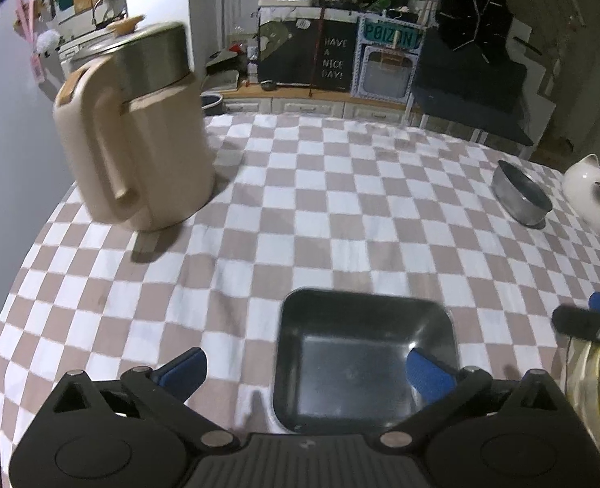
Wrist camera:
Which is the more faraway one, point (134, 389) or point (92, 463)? Point (134, 389)
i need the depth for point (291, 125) 49.2 cm
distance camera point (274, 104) 192.7 cm
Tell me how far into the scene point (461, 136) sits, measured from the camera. 174.4 cm
